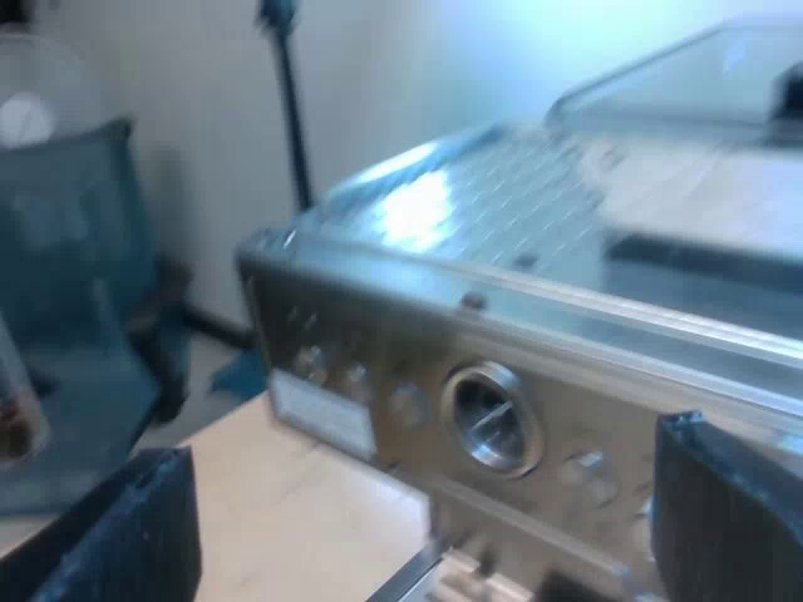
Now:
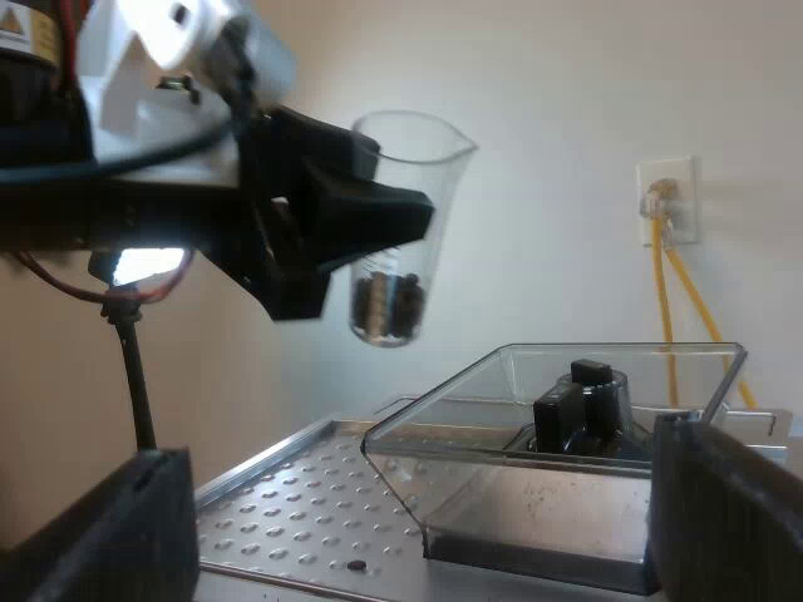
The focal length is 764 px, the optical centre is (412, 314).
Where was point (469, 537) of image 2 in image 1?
[667, 235]
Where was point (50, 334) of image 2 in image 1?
[209, 51]
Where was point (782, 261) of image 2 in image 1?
out of view
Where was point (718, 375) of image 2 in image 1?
out of view
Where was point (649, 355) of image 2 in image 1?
out of view
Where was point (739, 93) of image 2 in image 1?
out of view
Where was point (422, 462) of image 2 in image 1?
[620, 141]
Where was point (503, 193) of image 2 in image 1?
out of view
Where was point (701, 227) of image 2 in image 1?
out of view
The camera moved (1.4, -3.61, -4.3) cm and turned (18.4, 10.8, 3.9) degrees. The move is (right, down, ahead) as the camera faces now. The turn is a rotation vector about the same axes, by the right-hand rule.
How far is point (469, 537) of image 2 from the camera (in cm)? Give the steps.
Match in image 1: (667, 235)
Lens distortion: small
Corrected for the turn = (667, 235) rotated by (-18.4, -10.8, -3.9) degrees = (519, 470)
Disparity in y = 470 − 537 = -67 px
Pixels from centre = 470 − 314 = 156 px
Depth = (focal length × move down − pixels from centre × move ahead) / disparity = (764 × (-3.61) − 156 × (-4.3)) / (-67) = (-2758.04 − (-670.8)) / (-67) = -2087.24 / (-67) = 31.2 cm
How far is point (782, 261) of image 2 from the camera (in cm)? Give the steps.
Match in image 1: out of view, so can't triangulate
Depth by eye ≈ 101.7 cm
